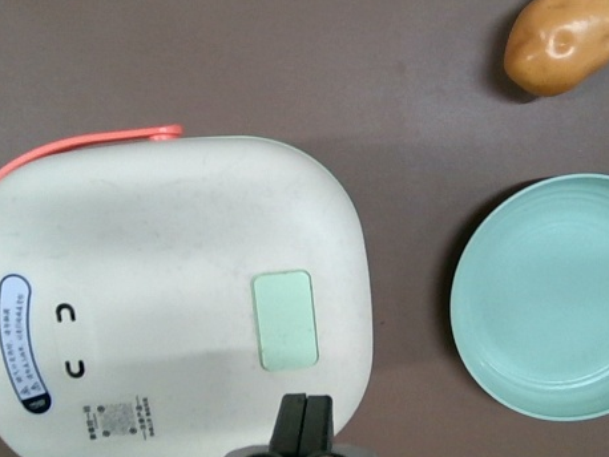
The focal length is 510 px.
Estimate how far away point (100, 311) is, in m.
0.219
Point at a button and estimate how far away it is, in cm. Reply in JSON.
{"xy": [283, 319], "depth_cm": 22.3}
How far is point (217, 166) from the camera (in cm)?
22.0
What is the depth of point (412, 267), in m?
0.412
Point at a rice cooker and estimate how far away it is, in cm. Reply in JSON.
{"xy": [165, 299], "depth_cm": 21.8}
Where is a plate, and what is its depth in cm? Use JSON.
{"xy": [575, 294], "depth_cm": 41.2}
